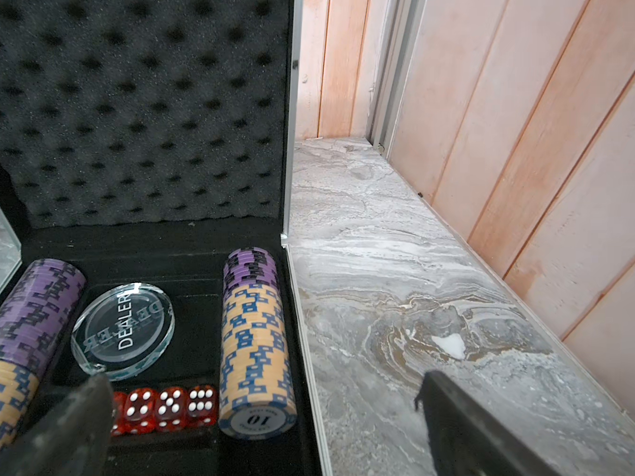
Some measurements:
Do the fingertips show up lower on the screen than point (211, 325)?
Yes.
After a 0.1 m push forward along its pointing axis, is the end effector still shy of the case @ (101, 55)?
yes
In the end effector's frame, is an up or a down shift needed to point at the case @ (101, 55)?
Go up.
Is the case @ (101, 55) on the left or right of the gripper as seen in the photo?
Left, that's it.
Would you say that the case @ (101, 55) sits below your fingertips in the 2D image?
No.
